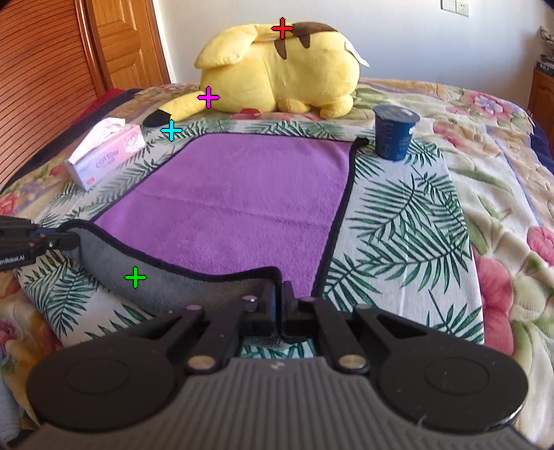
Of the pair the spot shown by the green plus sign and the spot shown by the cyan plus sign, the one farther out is the spot shown by the cyan plus sign.
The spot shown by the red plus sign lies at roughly 437 millimeters from the camera.
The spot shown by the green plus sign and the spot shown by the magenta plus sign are 491 millimeters apart.
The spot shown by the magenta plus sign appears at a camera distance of 530 millimeters.
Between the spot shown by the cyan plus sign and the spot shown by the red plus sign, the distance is 334 millimeters.
